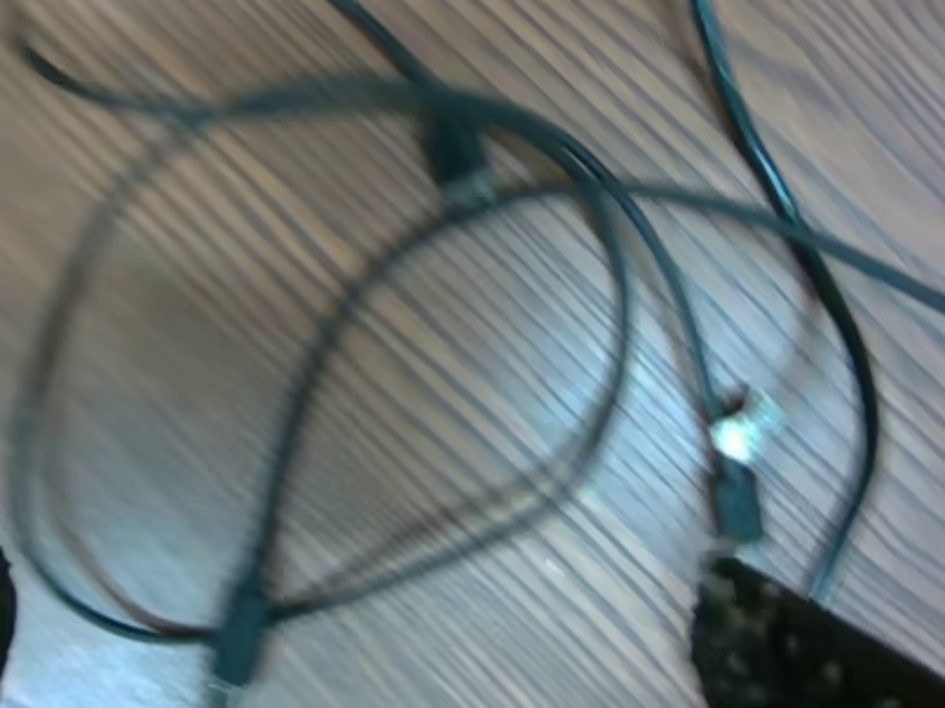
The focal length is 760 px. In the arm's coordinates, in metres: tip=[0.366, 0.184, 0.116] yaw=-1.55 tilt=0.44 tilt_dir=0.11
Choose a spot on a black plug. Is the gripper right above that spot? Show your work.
Black plug: pixel (242, 634)
Where the gripper would land: (374, 432)
Offset right in the image ≈ -0.037 m
Offset up in the image ≈ -0.059 m
Image right, in the arm's axes = (cos(yaw), sin(yaw)) = (cos(-1.55), sin(-1.55)) = (0.021, -1.000)
Image up, in the arm's axes = (-sin(yaw), cos(yaw)) = (1.000, 0.021)
Move = offset right * image right + offset up * image up = -0.037 * (0.021, -1.000) + (-0.059) * (1.000, 0.021) = (-0.060, 0.036) m
New position = tip + move = (0.366, 0.184) + (-0.060, 0.036) = (0.306, 0.220) m
Distance to move = sqrt((-0.060)^2 + 0.036^2) = 0.070 m
Lined up (within 0.02 m)? 0.070 >= 0.02, so no
